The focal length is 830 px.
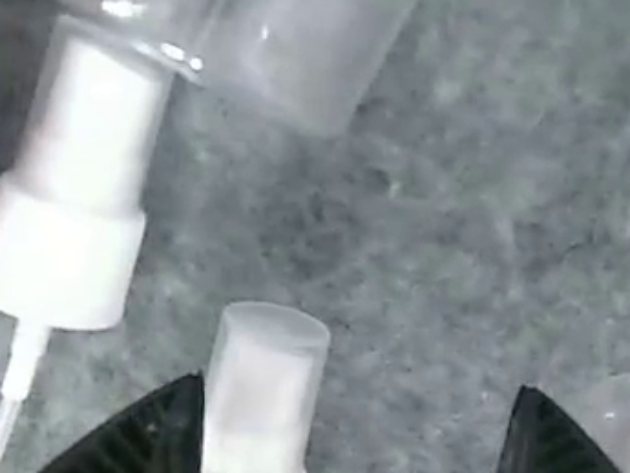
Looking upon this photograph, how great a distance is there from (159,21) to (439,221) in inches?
2.12

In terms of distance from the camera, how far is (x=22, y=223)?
4.70 inches

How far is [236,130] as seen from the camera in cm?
13.0

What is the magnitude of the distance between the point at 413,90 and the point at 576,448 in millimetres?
57

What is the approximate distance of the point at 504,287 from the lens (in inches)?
5.51

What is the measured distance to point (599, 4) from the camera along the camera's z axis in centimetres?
12.8

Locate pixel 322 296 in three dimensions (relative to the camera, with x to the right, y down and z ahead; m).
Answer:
(0.001, 0.010, 0.139)

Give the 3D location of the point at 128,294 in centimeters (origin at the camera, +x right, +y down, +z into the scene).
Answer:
(-3.1, 1.0, 13.6)

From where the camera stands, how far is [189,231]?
0.440 ft

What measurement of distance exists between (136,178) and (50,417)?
4.8 cm

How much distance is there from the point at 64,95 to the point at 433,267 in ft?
0.211

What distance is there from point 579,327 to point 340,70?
59 mm

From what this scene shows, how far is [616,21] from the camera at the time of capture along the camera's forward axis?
129 millimetres

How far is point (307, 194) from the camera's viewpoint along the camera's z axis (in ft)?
0.438

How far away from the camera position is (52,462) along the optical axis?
0.104m

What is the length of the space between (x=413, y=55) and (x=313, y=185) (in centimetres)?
2.5

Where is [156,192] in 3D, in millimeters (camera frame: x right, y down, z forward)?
(-26, -7, 132)

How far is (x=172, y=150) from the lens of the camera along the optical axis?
0.130 meters
